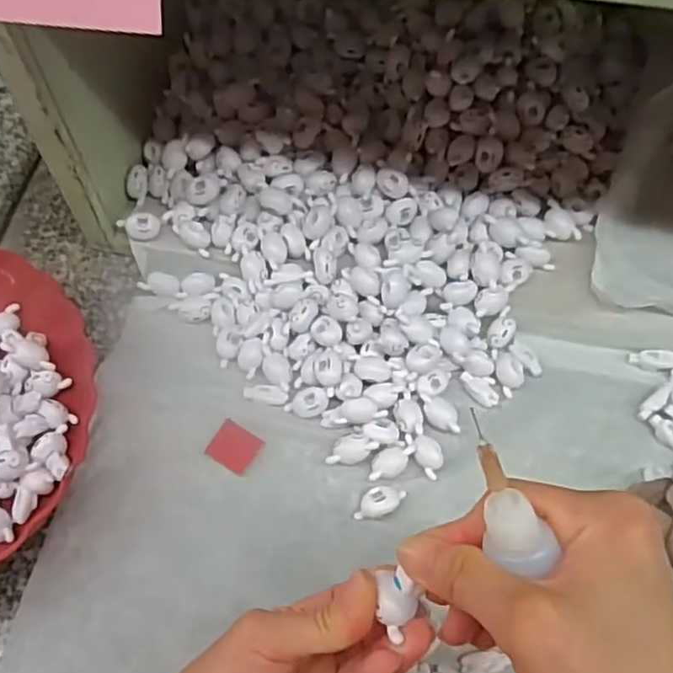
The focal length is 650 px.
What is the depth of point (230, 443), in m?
0.415
